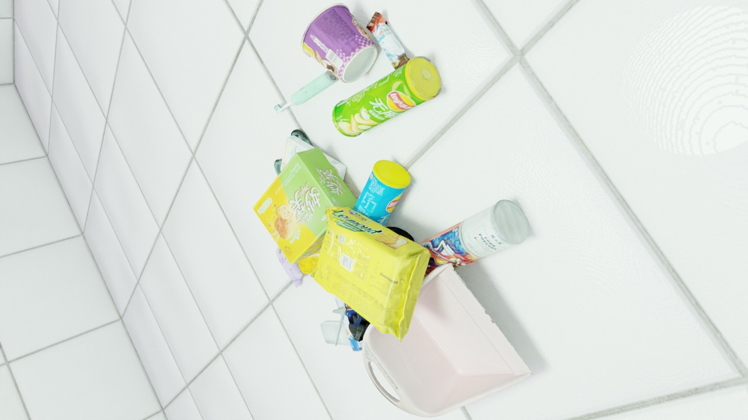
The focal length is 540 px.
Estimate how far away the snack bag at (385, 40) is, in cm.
90.3
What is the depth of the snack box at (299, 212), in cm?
111.1
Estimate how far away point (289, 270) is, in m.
1.302
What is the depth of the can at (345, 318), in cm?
116.8
